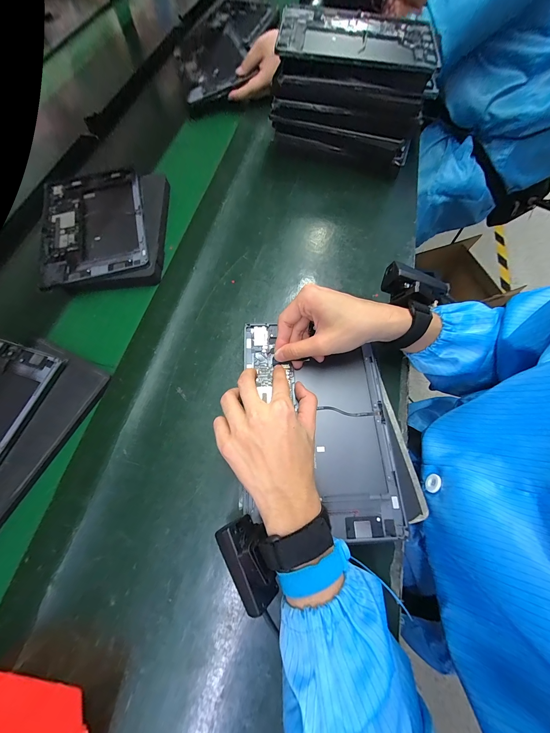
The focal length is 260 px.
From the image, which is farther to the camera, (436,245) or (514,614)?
(436,245)

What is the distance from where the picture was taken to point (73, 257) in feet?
1.35

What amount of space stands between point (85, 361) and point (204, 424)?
0.20 metres

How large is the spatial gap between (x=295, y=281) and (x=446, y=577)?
40.6 centimetres

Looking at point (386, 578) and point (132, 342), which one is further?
point (132, 342)

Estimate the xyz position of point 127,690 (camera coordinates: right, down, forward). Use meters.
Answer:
(-0.136, 0.299, 0.239)

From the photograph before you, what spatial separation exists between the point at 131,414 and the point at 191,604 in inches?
8.55

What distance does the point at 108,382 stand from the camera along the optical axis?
1.142 ft

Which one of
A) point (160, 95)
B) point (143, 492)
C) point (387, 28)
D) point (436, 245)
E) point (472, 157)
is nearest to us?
point (143, 492)

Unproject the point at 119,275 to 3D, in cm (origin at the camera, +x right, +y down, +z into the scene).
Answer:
(-23.8, -14.0, 39.7)

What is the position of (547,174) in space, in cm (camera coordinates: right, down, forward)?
(67.5, -47.7, 64.1)

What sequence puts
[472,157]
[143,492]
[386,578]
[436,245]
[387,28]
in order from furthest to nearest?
[436,245]
[472,157]
[387,28]
[143,492]
[386,578]

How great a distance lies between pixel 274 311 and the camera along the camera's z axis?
39.3 cm

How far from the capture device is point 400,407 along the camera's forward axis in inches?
13.36

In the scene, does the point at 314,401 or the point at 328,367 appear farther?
the point at 328,367

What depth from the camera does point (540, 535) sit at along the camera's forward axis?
0.20 metres

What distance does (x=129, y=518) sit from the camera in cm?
29.2

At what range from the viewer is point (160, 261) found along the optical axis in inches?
16.59

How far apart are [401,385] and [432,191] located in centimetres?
61.0

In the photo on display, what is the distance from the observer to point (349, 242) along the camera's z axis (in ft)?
1.47

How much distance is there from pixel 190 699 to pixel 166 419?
0.861ft

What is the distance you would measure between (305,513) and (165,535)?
0.17 meters

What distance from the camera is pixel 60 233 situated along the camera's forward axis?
0.43 meters
